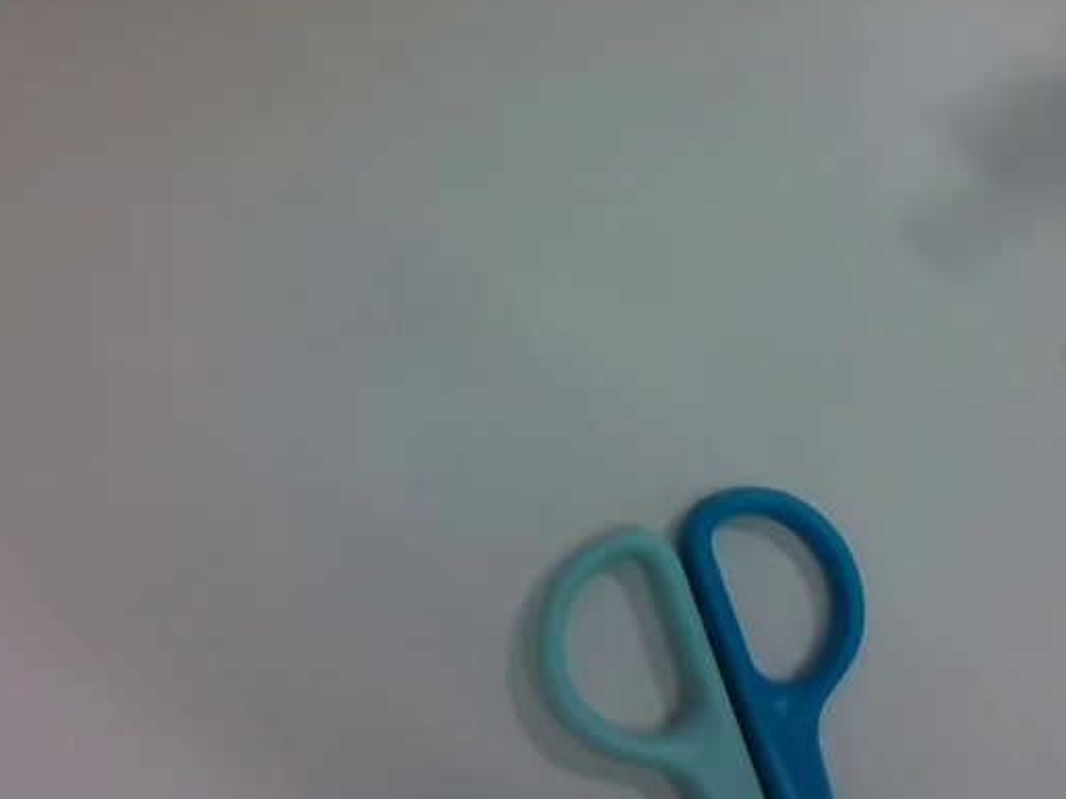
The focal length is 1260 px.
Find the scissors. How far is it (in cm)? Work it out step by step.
Location: (744, 744)
Opposite edges: (539, 644), (857, 644)
Size in pixels = 857 - 539 = 318 px
Actual size ≈ 5.1 cm
Distance = focal length × actual size / size in pixels = 1260 × 5.1 / 318 = 20.2 cm
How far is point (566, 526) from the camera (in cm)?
20.3
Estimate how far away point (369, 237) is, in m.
0.21
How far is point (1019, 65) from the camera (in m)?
0.23
